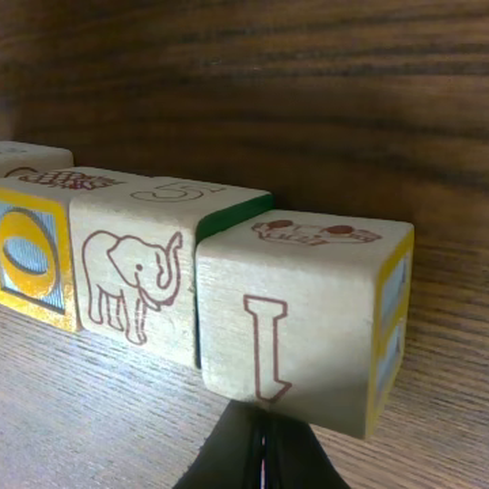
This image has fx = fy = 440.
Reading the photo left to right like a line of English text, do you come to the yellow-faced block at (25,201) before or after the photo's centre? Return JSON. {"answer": "before"}
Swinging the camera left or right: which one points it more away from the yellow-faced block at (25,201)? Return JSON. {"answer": "right"}
